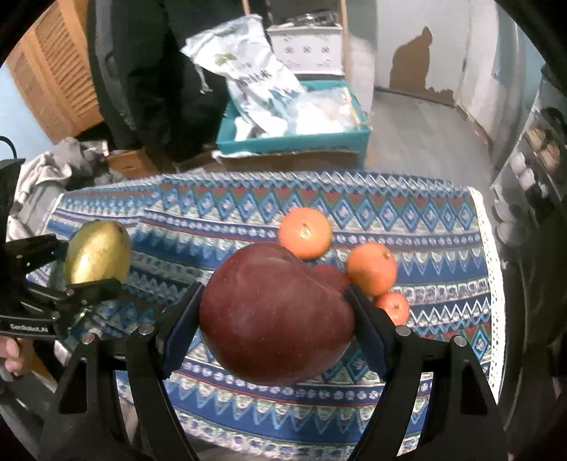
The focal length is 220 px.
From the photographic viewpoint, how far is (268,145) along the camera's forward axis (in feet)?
1.505

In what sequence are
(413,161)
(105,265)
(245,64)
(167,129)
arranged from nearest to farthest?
(105,265)
(245,64)
(167,129)
(413,161)

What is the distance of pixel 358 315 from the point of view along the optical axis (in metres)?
0.090

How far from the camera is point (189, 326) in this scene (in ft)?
0.284

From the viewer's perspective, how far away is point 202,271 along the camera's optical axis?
29.9 centimetres

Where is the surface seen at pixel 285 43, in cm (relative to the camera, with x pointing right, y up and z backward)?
(3.4, 54.9, -47.3)

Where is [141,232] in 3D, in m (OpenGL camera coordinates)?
(-0.226, -0.004, -0.323)

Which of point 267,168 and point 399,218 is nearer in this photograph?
point 399,218

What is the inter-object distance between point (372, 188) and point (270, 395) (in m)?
0.315

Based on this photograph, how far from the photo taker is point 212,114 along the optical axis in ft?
1.885

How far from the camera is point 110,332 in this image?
0.235 metres

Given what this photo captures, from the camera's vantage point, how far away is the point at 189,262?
0.305m

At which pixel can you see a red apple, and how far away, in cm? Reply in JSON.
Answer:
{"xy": [276, 314], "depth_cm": 7.7}

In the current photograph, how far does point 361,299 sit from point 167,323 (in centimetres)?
8.6

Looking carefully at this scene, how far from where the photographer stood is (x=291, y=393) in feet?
0.652

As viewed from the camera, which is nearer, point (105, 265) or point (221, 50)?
point (105, 265)

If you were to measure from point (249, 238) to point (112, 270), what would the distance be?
20.2cm

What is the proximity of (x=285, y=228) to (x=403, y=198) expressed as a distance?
194mm
